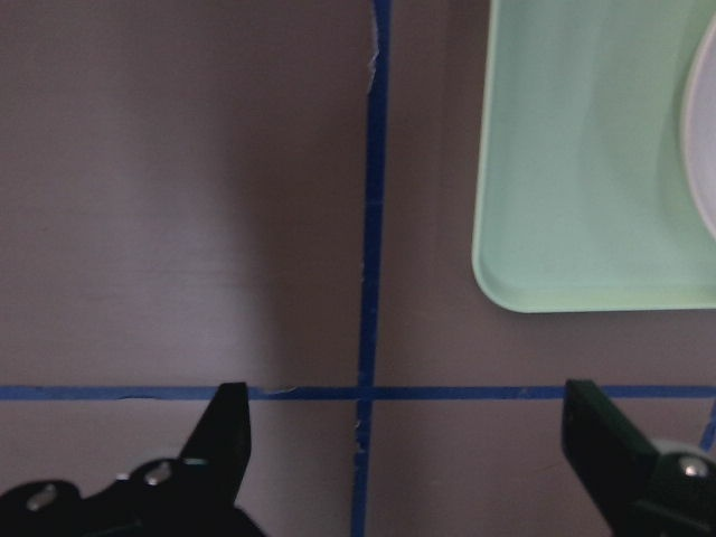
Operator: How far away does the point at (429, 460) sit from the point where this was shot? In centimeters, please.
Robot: Approx. 35.8 centimeters.
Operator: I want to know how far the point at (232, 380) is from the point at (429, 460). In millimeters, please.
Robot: Approx. 144 millimeters.
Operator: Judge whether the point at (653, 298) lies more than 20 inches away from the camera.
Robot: Nope.
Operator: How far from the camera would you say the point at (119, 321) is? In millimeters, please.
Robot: Approx. 306 millimeters.
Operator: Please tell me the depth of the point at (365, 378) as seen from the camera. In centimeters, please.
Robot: Approx. 33.1 centimeters.
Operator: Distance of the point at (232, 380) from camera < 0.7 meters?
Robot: Yep.
